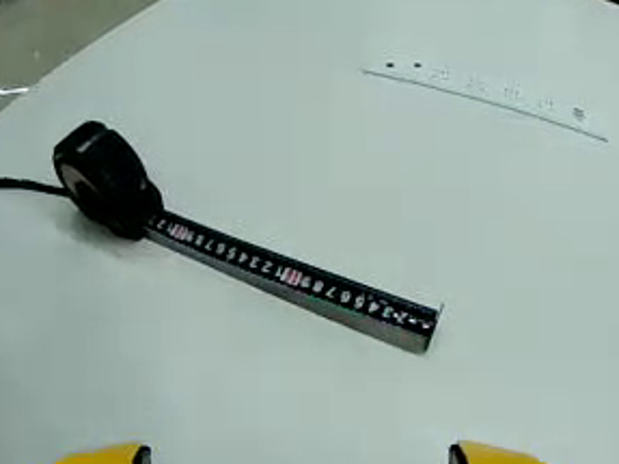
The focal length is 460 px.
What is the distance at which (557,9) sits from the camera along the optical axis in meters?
0.672

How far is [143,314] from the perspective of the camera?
0.994ft

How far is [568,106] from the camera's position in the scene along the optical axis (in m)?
0.456

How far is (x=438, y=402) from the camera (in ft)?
0.833

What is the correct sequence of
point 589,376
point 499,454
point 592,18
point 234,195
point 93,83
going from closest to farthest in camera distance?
point 499,454, point 589,376, point 234,195, point 93,83, point 592,18

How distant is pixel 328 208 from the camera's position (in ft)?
1.188

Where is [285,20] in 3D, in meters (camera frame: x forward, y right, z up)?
(0.617, -0.034, 0.309)

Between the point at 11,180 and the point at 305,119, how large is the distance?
1.040 ft

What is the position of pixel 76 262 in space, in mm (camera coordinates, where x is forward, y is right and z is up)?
(336, -189, -24)

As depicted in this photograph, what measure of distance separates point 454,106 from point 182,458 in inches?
16.10

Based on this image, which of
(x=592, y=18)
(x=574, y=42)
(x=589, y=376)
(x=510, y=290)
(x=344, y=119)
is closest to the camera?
(x=589, y=376)

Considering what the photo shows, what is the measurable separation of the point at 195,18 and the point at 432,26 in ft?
1.189

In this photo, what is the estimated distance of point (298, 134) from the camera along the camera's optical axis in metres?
0.426

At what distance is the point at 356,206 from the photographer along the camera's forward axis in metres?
0.362

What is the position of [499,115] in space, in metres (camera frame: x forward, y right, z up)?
(0.442, 0.200, 0.123)

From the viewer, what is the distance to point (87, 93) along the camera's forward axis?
0.514 metres

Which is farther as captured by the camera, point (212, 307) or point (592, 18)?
point (592, 18)

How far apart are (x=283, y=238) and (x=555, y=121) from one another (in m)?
0.327

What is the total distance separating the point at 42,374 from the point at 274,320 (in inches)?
6.79

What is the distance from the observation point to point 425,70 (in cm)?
50.5

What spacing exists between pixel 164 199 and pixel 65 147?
99 mm

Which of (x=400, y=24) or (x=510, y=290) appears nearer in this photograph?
(x=510, y=290)

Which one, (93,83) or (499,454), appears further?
(93,83)
